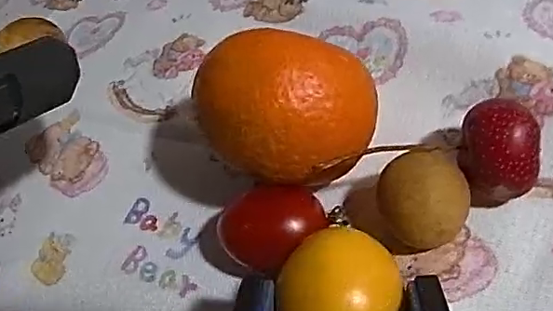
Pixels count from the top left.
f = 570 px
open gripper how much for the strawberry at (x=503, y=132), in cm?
2.1 cm
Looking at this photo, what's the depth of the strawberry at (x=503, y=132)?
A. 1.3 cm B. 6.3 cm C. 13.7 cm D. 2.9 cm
C.
